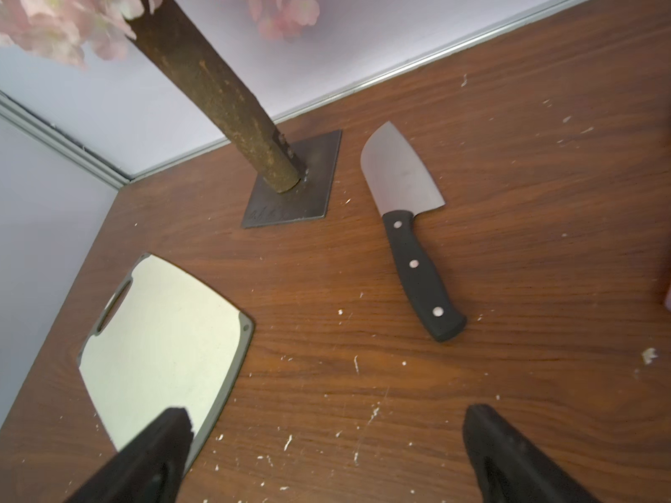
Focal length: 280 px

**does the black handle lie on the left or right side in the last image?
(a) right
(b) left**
(a) right

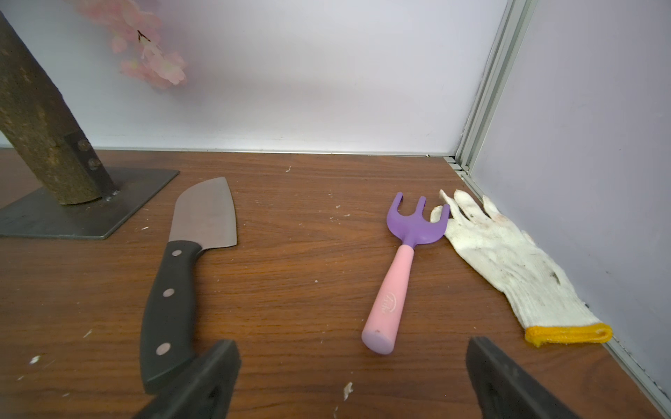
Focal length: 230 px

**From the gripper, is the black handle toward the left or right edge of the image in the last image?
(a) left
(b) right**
(a) left

